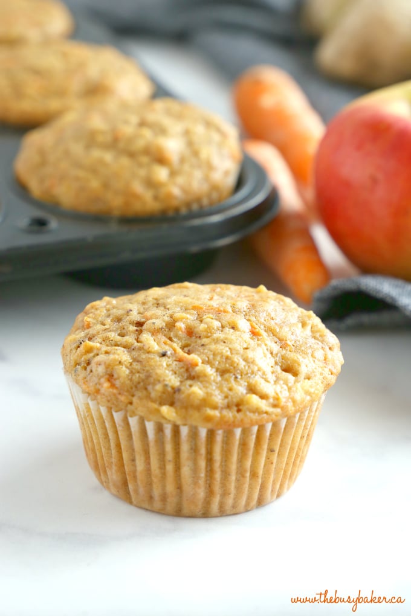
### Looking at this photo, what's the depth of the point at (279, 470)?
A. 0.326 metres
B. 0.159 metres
A

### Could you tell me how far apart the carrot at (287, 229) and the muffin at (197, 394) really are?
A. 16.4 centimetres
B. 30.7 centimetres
A

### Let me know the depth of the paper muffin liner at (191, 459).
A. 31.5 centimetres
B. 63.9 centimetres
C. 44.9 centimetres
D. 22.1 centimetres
A

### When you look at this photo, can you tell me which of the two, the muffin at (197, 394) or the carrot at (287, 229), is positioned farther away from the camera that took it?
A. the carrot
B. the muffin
A

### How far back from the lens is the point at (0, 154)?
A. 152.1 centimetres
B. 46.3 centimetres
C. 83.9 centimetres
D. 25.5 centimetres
B

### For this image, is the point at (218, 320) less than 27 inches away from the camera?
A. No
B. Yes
B

